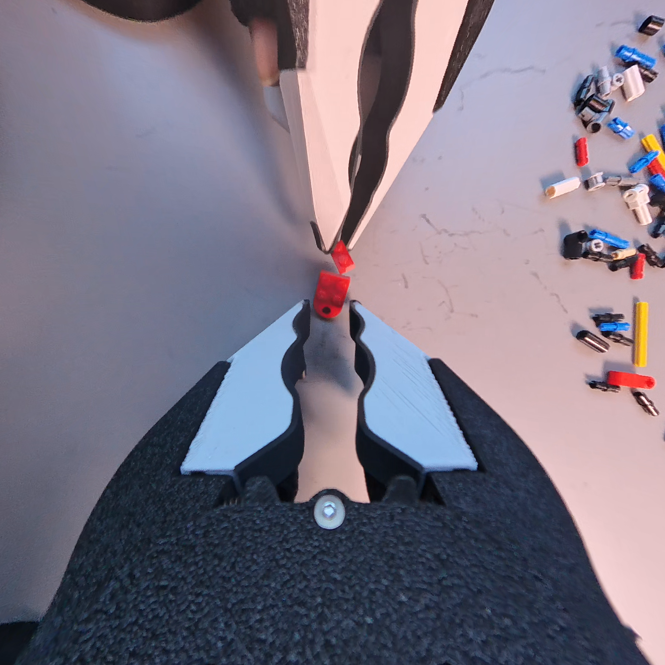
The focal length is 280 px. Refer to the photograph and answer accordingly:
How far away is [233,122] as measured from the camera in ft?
0.499

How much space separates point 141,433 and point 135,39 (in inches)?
8.20

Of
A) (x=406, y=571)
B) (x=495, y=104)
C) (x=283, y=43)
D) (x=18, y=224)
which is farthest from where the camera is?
(x=495, y=104)

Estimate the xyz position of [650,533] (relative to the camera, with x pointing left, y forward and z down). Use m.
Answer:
(-0.199, 0.174, 0.125)

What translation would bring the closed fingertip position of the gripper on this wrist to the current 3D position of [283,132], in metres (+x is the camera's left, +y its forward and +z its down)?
(0.027, 0.002, -0.096)

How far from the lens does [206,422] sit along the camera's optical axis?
7.3 cm

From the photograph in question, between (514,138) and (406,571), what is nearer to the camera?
(406,571)

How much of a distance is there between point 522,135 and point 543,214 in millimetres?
49

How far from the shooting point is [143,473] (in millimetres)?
62

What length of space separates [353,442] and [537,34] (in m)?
0.265

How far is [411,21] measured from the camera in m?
0.091

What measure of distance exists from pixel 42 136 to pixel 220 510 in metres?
0.207

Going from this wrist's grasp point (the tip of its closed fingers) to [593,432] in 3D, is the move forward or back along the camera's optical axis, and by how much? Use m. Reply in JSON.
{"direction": "forward", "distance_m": 0.019}

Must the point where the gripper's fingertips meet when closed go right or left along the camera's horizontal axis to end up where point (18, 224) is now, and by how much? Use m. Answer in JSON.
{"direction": "left", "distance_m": 0.160}

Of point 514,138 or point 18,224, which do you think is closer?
point 18,224

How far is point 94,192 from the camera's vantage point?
146 millimetres

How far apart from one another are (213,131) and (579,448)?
282mm

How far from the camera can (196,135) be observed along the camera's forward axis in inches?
5.92

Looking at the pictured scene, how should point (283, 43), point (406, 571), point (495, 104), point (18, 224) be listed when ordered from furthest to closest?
1. point (495, 104)
2. point (18, 224)
3. point (283, 43)
4. point (406, 571)

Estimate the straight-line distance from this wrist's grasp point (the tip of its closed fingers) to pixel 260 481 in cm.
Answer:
10.5

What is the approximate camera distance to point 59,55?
14.4cm

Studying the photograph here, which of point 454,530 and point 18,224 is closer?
point 454,530

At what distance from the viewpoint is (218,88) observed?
15.1 cm

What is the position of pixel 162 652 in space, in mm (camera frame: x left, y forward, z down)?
(23, 37, 43)

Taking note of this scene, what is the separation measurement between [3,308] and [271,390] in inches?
6.45

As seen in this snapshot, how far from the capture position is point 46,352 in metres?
0.144

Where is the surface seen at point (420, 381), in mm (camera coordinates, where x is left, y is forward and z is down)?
(-27, 86, 15)
